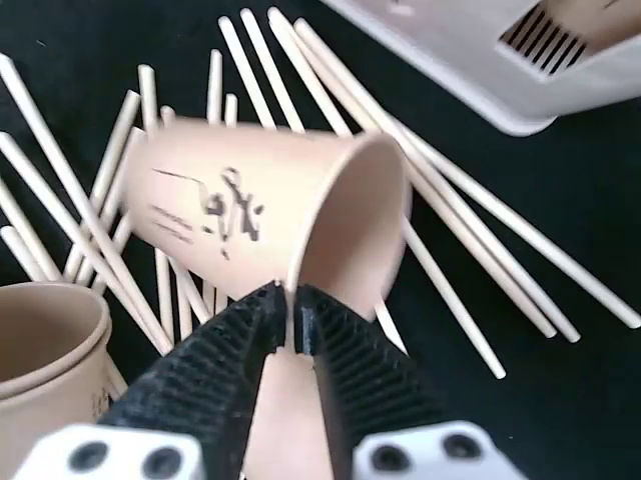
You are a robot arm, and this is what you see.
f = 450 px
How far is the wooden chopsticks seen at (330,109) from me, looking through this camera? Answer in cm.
20.6cm

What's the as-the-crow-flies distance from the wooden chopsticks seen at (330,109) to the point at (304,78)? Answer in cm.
1.7cm

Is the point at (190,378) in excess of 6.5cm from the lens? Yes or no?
yes

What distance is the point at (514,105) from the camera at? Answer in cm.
20.0cm

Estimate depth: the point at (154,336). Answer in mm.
219mm

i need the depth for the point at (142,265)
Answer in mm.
219mm

